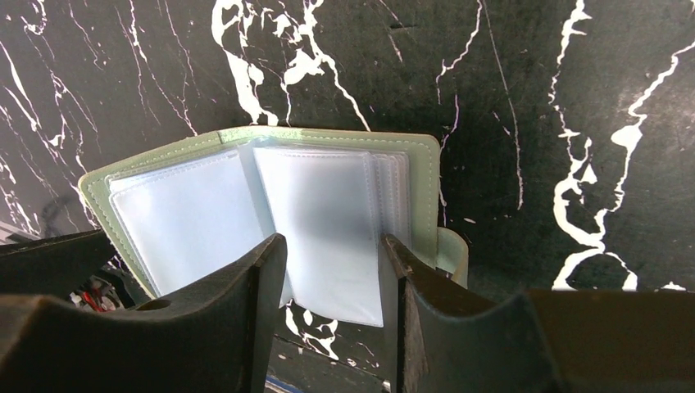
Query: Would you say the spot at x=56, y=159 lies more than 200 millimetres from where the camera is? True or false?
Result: true
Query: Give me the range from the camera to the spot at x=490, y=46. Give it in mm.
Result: 108
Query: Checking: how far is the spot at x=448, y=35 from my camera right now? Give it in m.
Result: 0.11
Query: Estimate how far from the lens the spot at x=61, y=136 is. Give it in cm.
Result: 25
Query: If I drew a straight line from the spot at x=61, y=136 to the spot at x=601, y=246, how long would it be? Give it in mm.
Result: 323
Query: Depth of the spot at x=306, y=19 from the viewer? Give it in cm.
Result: 13
